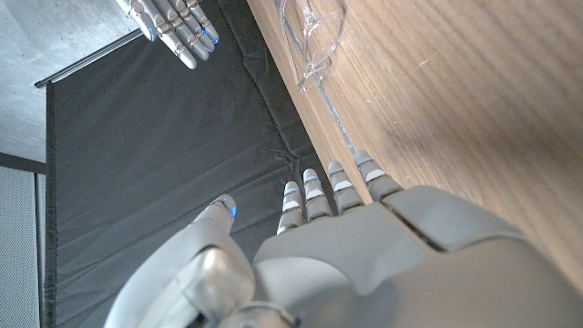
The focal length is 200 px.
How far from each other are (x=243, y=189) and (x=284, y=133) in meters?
0.198

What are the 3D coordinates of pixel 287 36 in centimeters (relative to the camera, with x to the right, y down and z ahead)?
(0.1, -25.1, 41.7)

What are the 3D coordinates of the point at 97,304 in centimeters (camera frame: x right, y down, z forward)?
(-51.0, 33.5, 54.7)

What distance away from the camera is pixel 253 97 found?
0.666 meters

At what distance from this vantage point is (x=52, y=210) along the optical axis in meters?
0.651

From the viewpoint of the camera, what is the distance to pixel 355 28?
19.2 centimetres

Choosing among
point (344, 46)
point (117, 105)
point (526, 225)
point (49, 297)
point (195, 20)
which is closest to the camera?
point (526, 225)

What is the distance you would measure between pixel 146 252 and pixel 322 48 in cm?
64.7

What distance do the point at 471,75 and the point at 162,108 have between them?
81.3 centimetres

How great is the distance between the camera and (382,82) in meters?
0.185

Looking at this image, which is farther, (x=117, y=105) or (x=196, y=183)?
(x=117, y=105)

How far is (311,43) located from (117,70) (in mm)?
871

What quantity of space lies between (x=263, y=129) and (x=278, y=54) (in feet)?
0.659

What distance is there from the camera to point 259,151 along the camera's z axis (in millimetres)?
611

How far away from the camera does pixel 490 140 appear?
11.4 centimetres

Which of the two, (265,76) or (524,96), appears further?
(265,76)

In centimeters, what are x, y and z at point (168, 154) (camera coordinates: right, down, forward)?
(-38.2, -4.4, 65.1)

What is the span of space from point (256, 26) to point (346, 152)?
0.644 meters

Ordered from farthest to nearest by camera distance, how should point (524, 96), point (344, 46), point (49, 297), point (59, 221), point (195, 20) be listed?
point (59, 221) → point (49, 297) → point (195, 20) → point (344, 46) → point (524, 96)

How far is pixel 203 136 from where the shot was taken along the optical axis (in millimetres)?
652

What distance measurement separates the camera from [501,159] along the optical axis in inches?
4.42

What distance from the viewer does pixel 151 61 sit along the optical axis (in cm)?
77.9
